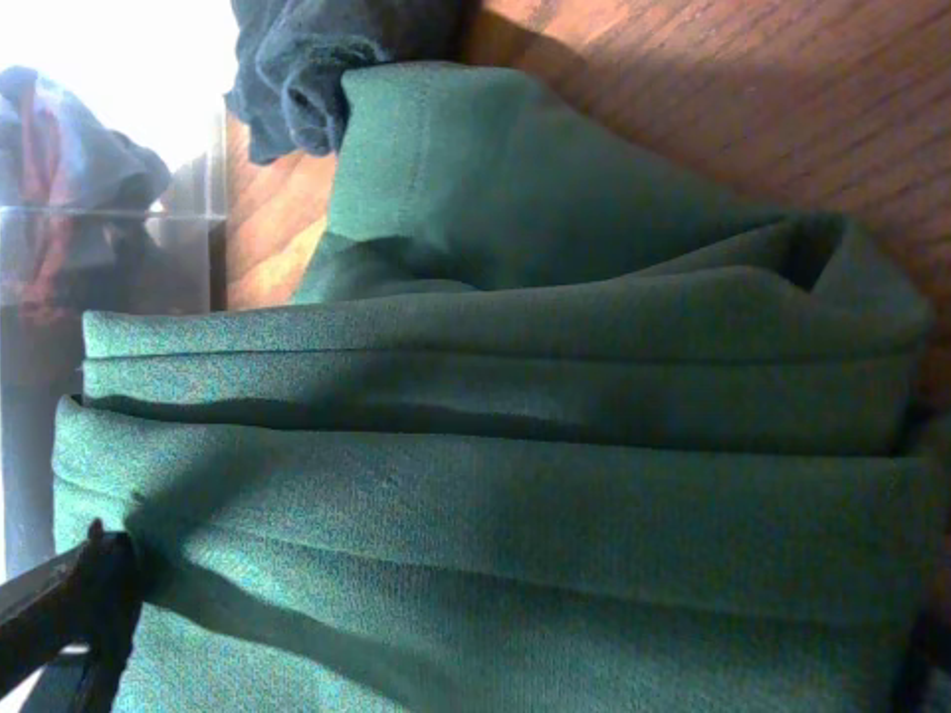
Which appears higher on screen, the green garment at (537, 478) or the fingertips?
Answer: The green garment at (537, 478).
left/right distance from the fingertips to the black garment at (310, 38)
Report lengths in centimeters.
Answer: Left 3.3 centimeters.
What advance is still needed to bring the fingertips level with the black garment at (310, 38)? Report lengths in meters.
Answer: About 0.088 meters.
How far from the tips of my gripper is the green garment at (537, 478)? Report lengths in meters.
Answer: About 0.037 meters.
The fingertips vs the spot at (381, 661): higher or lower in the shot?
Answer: Higher.
